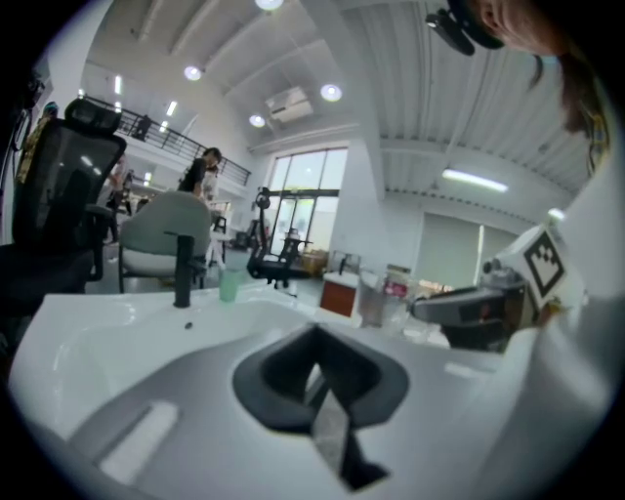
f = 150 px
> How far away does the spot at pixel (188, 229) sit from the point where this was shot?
From the lens, the spot at pixel (188, 229) is about 54.6 centimetres away.
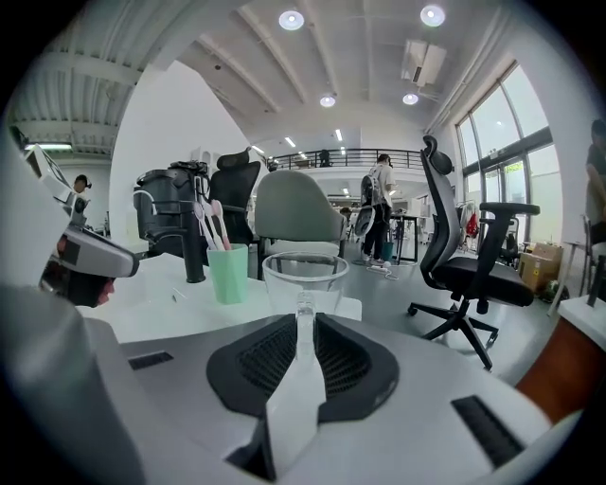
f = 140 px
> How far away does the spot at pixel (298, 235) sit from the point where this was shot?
From the lens, the spot at pixel (298, 235) is about 60.1 centimetres away.
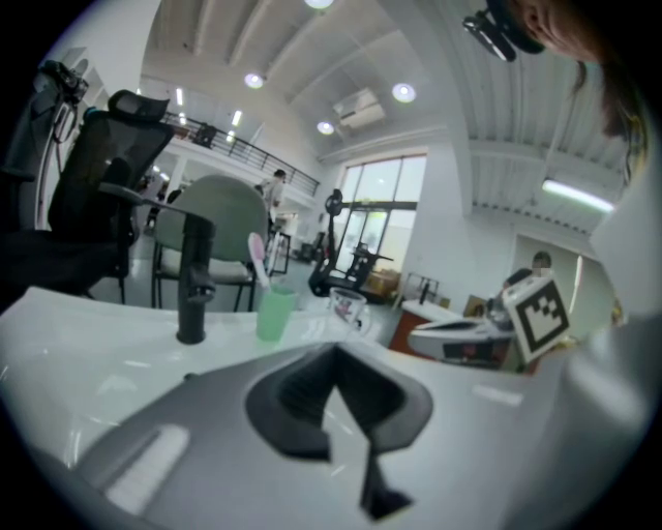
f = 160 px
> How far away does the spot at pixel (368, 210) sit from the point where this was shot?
From the lens, the spot at pixel (368, 210) is about 489.3 centimetres away.
